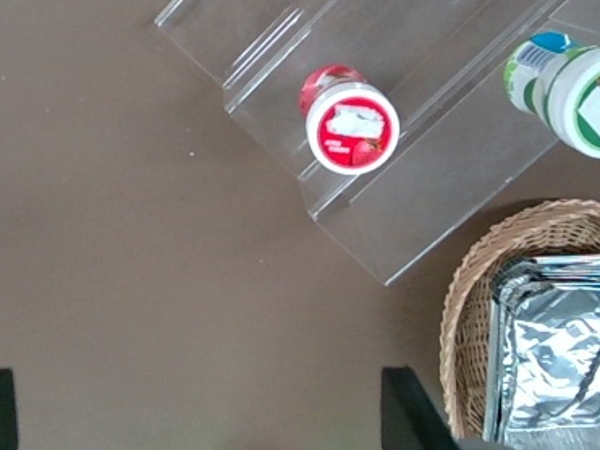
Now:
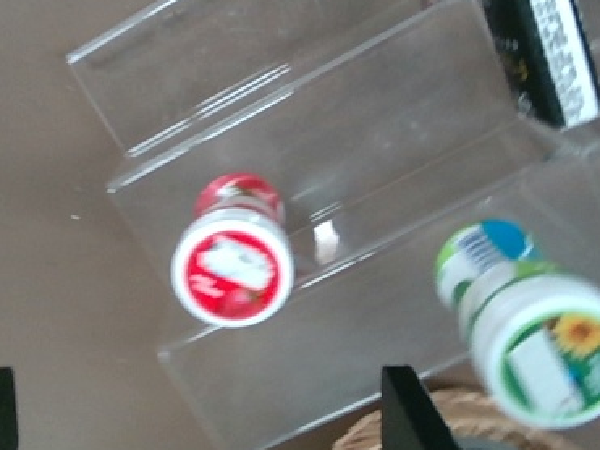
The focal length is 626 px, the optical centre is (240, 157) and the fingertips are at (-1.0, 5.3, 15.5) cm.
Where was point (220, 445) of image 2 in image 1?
[375, 274]
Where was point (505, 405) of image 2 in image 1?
[585, 150]
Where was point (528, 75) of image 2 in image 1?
out of view
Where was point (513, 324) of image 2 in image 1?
[577, 88]
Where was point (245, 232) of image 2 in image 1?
[355, 97]
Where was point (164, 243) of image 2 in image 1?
[282, 139]
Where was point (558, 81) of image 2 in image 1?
out of view
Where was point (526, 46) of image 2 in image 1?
out of view
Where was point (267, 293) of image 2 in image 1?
[383, 139]
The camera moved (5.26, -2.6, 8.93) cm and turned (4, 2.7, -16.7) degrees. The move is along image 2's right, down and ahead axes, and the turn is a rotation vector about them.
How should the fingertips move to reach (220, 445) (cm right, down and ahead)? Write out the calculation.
In image 1: (375, 274)
Lens distortion: small
With the camera's turn undone = (375, 274) rotated by (-4, -2.7, 16.7) degrees = (301, 348)
Disparity in y = 348 - 445 = -97 px
Pixels from centre = 348 - 157 = 191 px
Depth = (focal length · move down - pixels from centre · move ahead) / disparity = (626 · (-2.6) - 191 · 8.93) / (-97) = (-1627.6 - 1705.63) / (-97) = -3333.23 / (-97) = 34.4 cm
Right of the camera ≈ -1.1 cm
Down from the camera ≈ 16.0 cm
From the fingertips = (right, down, depth) - fingertips = (-1.1, 16.0, 34.4) - (-1.0, 5.3, 15.5) = (-0.1, 10.7, 18.9) cm
Would the fingertips close on that exact spot? no
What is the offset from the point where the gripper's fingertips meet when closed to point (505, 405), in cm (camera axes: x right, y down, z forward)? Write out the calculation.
In image 1: (585, 150)
Lens distortion: small
With the camera's turn undone = (585, 150) rotated by (-4, -2.7, 16.7) degrees = (532, 286)
Disparity in y = 286 - 405 = -119 px
Pixels from centre = 286 - 157 = 129 px
Depth = (focal length · move down - pixels from centre · move ahead) / disparity = (626 · (-2.6) - 129 · 8.93) / (-119) = (-1627.6 - 1151.97) / (-119) = -2779.57 / (-119) = 23.4 cm
Right of the camera ≈ 10.0 cm
Down from the camera ≈ 9.4 cm
From the fingertips = (right, down, depth) - fingertips = (10.0, 9.4, 23.4) - (-1.0, 5.3, 15.5) = (11.0, 4.1, 7.9) cm
Would the fingertips close on that exact spot? no
